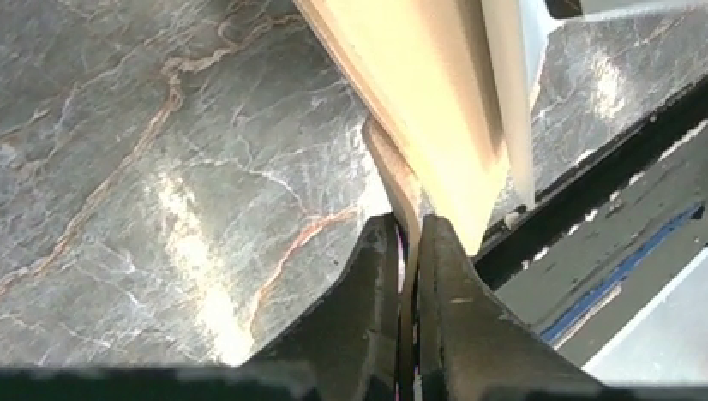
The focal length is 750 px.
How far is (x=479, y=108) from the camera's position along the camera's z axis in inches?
6.44

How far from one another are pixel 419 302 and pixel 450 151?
60 mm

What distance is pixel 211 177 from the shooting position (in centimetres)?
17.3

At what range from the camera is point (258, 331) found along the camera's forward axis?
0.696ft

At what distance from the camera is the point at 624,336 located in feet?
1.38

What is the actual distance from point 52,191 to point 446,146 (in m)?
0.08

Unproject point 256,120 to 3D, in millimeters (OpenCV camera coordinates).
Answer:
(-22, -19, 173)

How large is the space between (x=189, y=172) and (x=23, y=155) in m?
0.04

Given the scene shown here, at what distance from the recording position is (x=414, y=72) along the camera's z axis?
0.467 ft

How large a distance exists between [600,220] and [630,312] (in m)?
0.10

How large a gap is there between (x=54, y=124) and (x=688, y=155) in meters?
0.31

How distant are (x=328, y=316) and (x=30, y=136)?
0.08 metres

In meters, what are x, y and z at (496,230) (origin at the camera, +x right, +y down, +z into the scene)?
(0.056, 0.011, 0.288)

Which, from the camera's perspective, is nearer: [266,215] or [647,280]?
[266,215]

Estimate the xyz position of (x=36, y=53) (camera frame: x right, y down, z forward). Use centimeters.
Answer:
(-5.6, -2.6, 13.4)

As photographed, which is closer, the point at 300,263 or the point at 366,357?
the point at 366,357

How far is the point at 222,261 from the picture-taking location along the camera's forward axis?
0.19m

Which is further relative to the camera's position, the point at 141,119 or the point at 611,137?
the point at 611,137

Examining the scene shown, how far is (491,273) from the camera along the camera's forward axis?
29.1 centimetres

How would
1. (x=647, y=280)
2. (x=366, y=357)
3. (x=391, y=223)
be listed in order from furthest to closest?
1. (x=647, y=280)
2. (x=391, y=223)
3. (x=366, y=357)

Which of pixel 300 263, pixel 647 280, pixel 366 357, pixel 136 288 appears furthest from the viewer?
pixel 647 280

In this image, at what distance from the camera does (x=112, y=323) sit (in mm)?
177

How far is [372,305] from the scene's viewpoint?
9.9 cm
